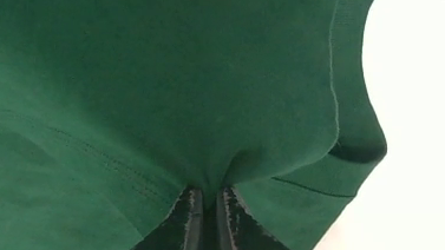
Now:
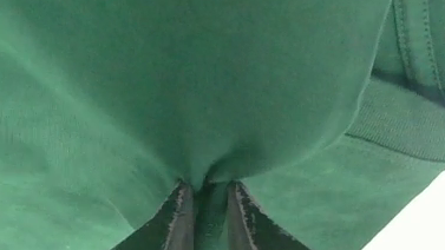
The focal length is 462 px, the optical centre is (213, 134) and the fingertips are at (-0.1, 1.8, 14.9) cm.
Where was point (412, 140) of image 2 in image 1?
[324, 182]
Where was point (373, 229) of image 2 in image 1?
out of view
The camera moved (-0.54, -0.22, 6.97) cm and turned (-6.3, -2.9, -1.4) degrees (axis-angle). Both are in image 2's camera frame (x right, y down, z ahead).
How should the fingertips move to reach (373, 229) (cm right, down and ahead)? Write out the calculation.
Match in image 1: out of view, so can't triangulate
Depth ≈ 21.3 cm
Right of the camera = (x - centre x) × depth / focal length = (373 - 213) × 21.3 / 462 = 7.4 cm
Down from the camera = (y - centre y) × depth / focal length = (229 - 134) × 21.3 / 462 = 4.4 cm
From the fingertips = (right, down, depth) - fingertips = (7.4, 4.4, 21.3) - (-0.1, 1.8, 14.9) = (7.5, 2.6, 6.4) cm
Would the fingertips close on that exact spot? no
